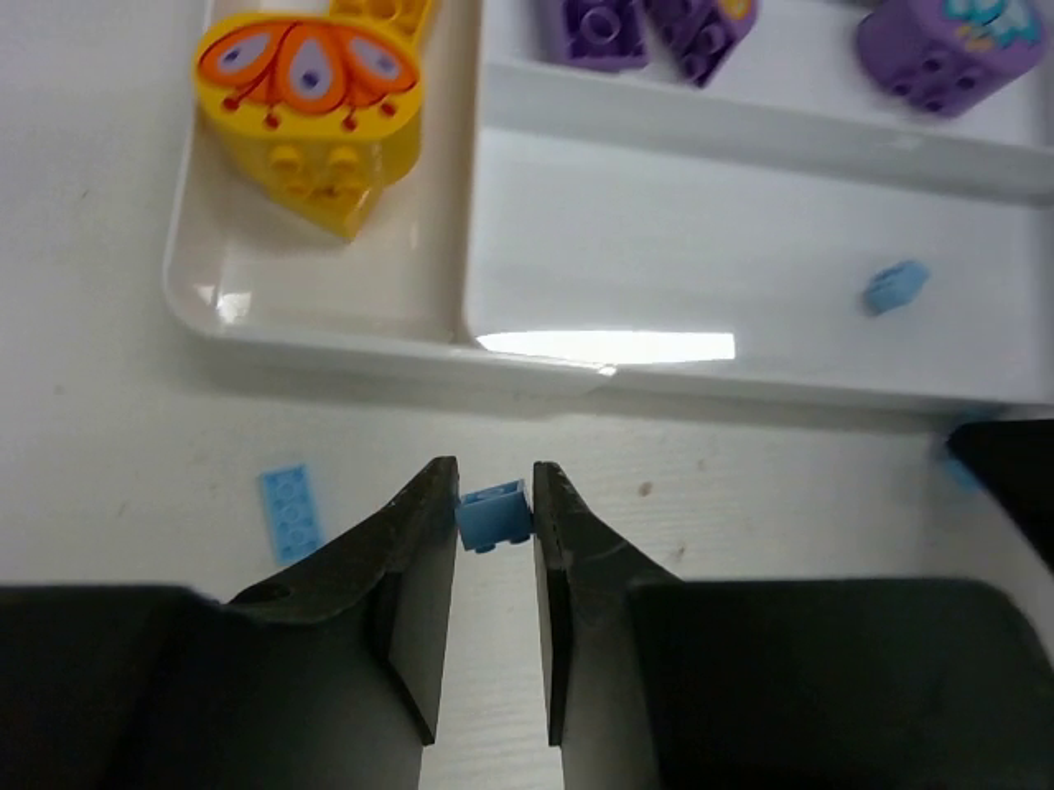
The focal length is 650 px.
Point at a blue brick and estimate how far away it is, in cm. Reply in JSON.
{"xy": [290, 514], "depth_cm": 21.6}
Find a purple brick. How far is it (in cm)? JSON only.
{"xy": [590, 33], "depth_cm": 23.1}
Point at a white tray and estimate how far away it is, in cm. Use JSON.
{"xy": [722, 218], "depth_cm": 25.6}
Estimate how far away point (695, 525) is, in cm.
24.2
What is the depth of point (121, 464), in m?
0.211
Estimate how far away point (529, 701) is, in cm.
22.4
